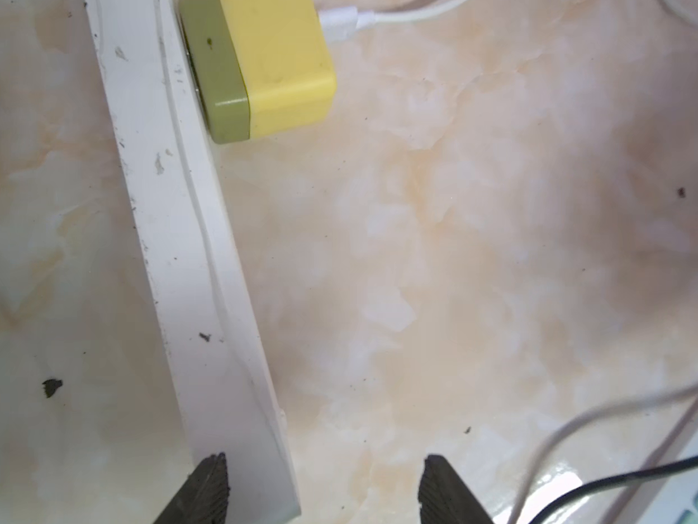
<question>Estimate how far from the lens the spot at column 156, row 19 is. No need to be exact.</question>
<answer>Roughly 11 centimeters from the viewpoint.</answer>
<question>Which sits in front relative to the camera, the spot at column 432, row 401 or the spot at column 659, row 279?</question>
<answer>The spot at column 432, row 401 sits closer.</answer>
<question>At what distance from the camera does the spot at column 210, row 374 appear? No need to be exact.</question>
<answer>The depth is 10 centimeters.</answer>
